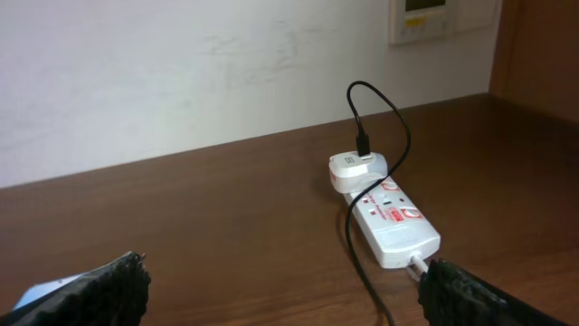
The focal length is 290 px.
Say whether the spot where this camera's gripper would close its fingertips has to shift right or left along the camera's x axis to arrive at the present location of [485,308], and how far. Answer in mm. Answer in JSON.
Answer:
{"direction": "right", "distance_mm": 46}

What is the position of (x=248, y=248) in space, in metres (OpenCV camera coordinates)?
(-0.045, 0.101, 0.345)

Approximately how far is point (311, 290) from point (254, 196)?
183 mm

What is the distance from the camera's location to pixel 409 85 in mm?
633

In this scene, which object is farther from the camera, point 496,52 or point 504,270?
point 496,52

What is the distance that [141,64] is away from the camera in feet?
1.732

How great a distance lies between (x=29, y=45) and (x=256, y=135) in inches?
16.39

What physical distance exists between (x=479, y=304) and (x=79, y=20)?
24.74 inches

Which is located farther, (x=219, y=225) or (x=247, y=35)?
(x=247, y=35)

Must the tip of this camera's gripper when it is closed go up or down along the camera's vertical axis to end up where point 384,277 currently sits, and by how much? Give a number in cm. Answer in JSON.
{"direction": "down", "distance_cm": 7.7}

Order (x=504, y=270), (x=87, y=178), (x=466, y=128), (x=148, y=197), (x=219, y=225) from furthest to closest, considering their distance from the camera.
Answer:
1. (x=87, y=178)
2. (x=466, y=128)
3. (x=148, y=197)
4. (x=219, y=225)
5. (x=504, y=270)

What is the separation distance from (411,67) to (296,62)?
0.246 meters

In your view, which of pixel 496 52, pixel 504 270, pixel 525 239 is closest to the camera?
pixel 504 270

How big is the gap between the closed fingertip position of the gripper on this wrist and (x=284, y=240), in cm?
26.0

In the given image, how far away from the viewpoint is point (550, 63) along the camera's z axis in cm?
52.3

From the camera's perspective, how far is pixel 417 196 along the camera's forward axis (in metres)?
0.382

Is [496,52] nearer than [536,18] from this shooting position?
No

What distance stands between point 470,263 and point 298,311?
173mm

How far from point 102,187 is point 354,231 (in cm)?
45.6

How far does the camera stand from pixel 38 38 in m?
0.485

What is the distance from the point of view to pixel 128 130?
0.581m

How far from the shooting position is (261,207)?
410 millimetres

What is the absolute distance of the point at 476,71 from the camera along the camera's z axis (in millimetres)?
643

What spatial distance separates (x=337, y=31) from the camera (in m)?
0.556

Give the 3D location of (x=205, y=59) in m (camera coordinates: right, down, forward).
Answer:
(-0.150, -0.190, 0.541)

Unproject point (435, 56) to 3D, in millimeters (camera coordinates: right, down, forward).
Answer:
(311, -221, 611)

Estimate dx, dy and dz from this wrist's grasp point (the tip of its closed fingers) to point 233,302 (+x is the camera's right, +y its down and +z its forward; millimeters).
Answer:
(-51, 102, 189)
